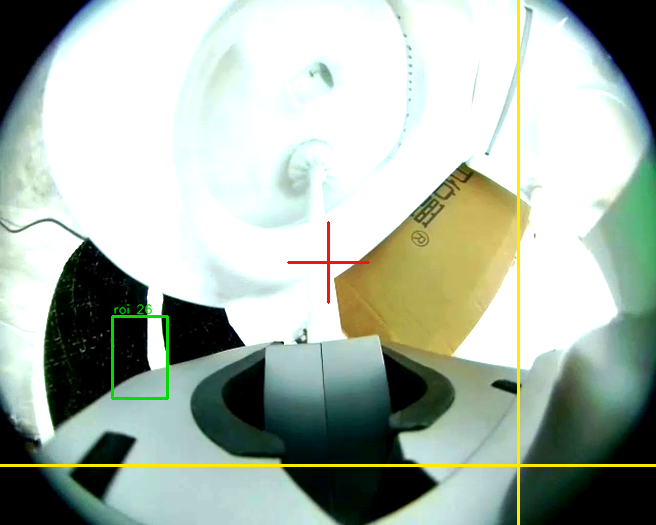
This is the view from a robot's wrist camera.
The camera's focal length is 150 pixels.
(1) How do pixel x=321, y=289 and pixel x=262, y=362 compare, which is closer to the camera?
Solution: pixel x=262, y=362
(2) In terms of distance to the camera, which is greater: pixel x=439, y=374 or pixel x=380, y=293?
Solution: pixel x=380, y=293
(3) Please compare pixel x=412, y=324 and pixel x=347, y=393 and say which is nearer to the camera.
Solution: pixel x=347, y=393
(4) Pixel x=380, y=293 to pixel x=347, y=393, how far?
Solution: 25.0 cm
